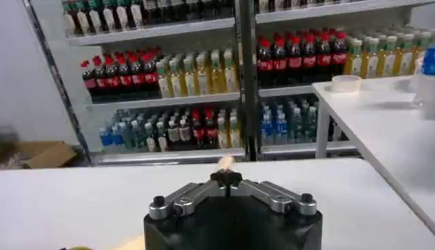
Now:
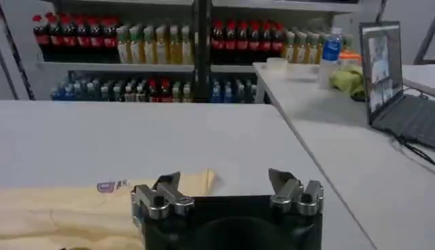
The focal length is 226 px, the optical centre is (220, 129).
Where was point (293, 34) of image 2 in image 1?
[359, 41]
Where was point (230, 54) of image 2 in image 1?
[281, 74]
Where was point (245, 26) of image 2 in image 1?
[297, 40]
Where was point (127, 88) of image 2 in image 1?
[170, 123]
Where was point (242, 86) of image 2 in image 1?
[297, 109]
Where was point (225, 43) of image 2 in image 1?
[274, 63]
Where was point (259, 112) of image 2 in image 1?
[345, 173]
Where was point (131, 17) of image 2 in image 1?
[171, 48]
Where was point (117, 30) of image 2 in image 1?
[157, 64]
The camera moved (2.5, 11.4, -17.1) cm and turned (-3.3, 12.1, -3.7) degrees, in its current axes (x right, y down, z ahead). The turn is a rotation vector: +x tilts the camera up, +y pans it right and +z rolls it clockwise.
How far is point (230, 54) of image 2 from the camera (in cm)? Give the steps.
In image 1: (281, 74)
Lens distortion: small
With the camera's turn undone = (281, 74) rotated by (3.3, -12.1, 3.7) degrees = (236, 65)
Shift in y = 65 − 54 = 11 px
Pixels from centre = 65 − 129 = -64 px
Depth = (focal length × move down − pixels from centre × move ahead) ÷ shift = (226 × 11.4 − (-64) × (-17.1)) ÷ 11 = (2576.4 − 1094.4) ÷ 11 = 1482 ÷ 11 = 134.7 cm
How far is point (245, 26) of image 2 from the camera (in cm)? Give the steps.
In image 1: (297, 40)
Lens distortion: small
With the camera's turn undone = (297, 40) rotated by (3.3, -12.1, 3.7) degrees = (254, 33)
Shift in x = 254 − 245 = 9 px, too small to triangulate
Depth by eye ≈ 130.6 cm
